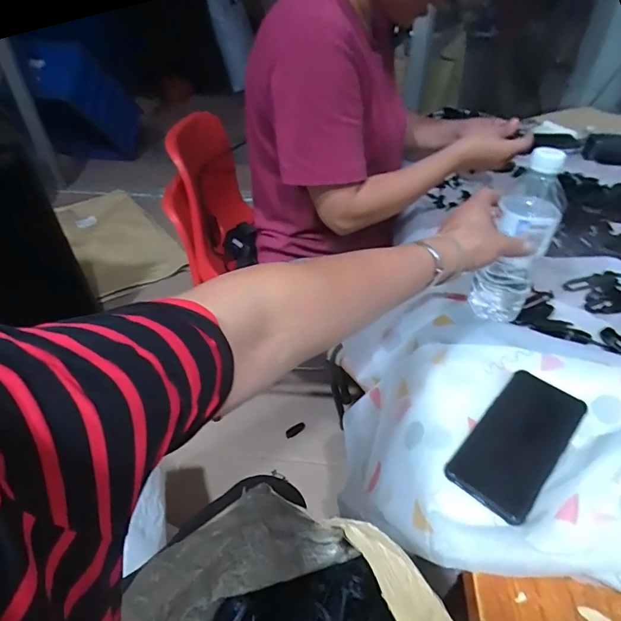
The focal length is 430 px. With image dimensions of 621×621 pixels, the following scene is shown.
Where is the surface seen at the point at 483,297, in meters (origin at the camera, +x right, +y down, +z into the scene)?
(0.230, -0.017, 0.575)

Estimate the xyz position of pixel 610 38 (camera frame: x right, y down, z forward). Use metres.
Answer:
(1.084, -0.983, 1.567)

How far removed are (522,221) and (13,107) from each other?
229.1 centimetres

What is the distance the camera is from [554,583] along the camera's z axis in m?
0.343

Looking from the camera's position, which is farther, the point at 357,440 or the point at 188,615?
the point at 357,440

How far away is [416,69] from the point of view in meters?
1.592

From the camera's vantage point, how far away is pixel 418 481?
0.420m

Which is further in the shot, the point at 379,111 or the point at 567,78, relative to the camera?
the point at 567,78

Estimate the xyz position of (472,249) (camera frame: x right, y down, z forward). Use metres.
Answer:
(0.158, -0.060, 0.421)

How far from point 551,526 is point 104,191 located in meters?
2.062

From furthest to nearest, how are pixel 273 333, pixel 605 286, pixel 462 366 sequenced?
pixel 605 286, pixel 462 366, pixel 273 333

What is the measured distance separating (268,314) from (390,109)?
558 mm

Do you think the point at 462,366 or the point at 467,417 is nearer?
the point at 467,417

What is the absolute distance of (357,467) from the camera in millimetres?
597

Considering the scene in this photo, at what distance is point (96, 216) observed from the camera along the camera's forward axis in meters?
1.691

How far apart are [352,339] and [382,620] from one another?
1.288 feet

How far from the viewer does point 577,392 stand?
45.6 cm

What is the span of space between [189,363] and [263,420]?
91.9 cm

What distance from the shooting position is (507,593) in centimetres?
33.7

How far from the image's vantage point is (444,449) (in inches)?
16.88

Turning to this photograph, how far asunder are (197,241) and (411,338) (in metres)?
0.619

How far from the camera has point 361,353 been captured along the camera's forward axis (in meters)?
0.731

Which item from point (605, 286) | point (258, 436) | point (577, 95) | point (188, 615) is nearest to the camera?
point (188, 615)
